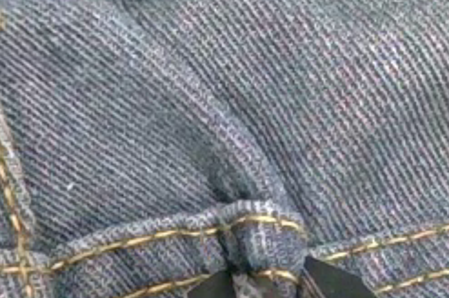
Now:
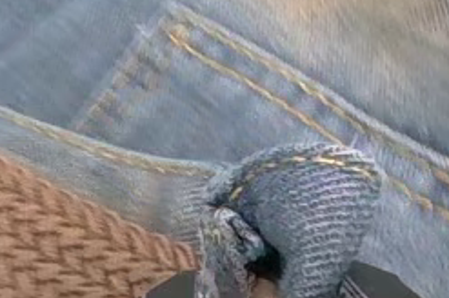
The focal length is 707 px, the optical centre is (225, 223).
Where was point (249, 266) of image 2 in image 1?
moved
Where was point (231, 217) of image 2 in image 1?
moved
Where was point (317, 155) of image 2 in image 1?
moved
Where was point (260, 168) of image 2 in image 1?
moved
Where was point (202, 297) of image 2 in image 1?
on the gripper
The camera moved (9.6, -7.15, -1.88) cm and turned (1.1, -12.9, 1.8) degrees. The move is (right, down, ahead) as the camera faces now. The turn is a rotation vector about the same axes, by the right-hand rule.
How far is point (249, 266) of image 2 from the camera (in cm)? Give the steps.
In image 1: it moved, so can't triangulate
Estimated depth: about 8.9 cm
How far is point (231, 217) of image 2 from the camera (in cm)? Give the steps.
In image 1: it moved, so can't triangulate
Estimated depth: about 9.2 cm
